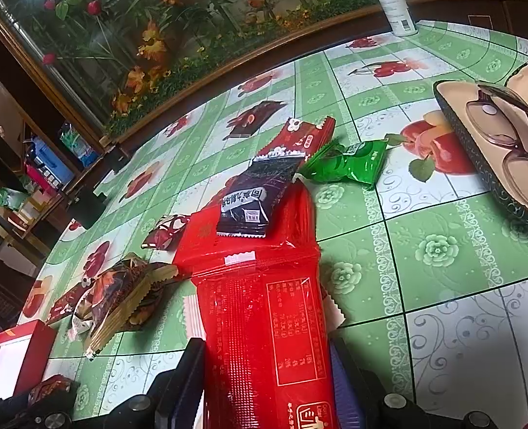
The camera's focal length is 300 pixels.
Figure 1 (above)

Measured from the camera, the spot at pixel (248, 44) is 1157 millimeters away.
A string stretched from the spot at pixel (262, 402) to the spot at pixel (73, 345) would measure 244 millimeters.
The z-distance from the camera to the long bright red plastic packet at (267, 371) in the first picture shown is 104 millimeters.
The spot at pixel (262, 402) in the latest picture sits 96 millimeters from the camera.
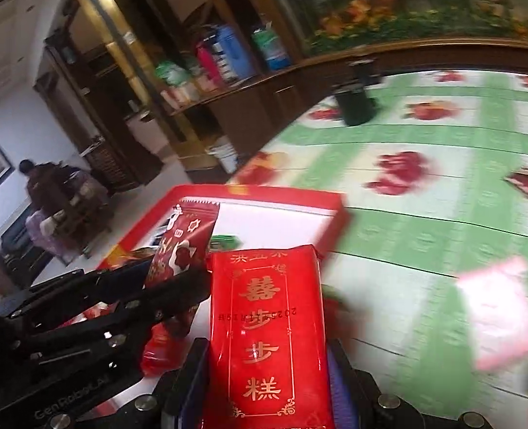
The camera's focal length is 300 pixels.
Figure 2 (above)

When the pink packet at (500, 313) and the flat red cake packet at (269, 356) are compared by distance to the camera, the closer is the flat red cake packet.
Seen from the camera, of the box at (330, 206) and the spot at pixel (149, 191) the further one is the spot at pixel (149, 191).
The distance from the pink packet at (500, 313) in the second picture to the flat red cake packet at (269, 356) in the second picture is 140 millimeters.
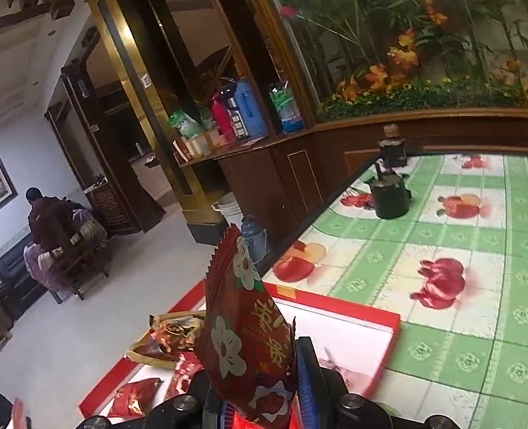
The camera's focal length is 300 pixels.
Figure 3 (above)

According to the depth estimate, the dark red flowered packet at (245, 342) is 85 millimeters from the camera.
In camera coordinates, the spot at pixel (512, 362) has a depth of 167 millimeters.
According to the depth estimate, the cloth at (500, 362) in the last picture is 175 millimeters from the camera.
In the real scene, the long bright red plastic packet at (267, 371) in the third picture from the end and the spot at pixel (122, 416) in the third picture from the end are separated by 60 millimeters, point to point.
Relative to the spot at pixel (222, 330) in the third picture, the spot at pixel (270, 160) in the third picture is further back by 1486 millimeters.
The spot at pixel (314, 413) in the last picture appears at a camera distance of 67 millimeters.
